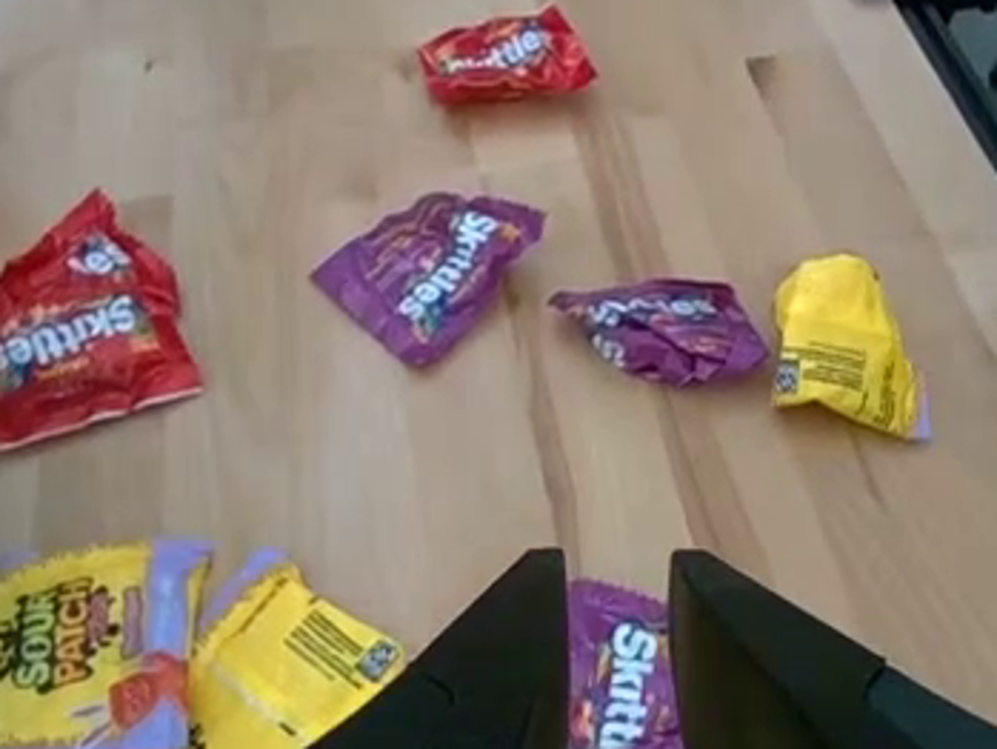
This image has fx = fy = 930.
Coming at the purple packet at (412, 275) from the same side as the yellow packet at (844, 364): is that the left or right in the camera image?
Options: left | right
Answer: right
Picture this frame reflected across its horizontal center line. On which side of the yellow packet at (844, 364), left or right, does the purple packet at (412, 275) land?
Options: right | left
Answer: left
